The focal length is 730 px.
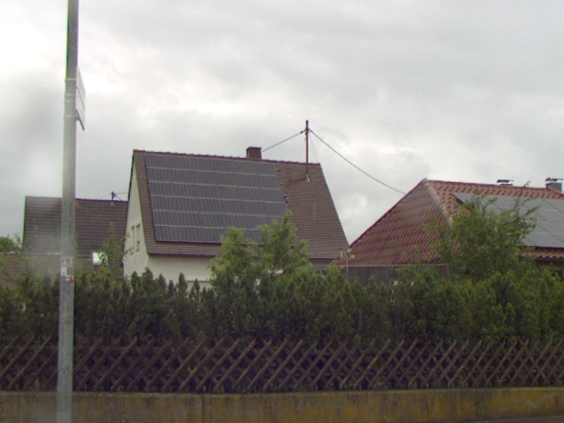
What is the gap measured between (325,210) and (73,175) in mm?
27520

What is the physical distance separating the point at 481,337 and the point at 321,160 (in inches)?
1090

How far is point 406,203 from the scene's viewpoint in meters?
23.2

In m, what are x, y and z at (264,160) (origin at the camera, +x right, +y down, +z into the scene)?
(-0.94, -2.36, 35.62)

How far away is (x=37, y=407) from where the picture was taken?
24.2 ft

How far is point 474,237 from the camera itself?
47.8 ft

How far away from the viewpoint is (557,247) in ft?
63.3

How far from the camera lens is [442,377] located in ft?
29.1

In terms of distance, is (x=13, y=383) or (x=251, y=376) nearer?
(x=13, y=383)

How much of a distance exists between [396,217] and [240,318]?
1581cm

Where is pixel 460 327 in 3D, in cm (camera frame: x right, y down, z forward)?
(217, 138, 906)

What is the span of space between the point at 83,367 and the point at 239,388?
1.73m

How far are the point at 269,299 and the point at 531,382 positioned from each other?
392 cm

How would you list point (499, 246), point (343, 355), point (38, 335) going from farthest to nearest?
point (499, 246) > point (343, 355) > point (38, 335)

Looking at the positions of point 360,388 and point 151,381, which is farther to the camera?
point 360,388

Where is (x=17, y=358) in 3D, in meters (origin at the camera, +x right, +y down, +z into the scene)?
(-2.89, 1.53, 7.62)

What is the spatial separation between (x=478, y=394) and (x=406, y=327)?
117cm

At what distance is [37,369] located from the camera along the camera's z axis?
7.50 m

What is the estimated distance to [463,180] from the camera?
23.3m

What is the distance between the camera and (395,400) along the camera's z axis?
27.8 ft

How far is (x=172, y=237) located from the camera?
30.1m

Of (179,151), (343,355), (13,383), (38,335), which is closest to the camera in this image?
(13,383)

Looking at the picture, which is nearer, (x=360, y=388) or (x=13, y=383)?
(x=13, y=383)
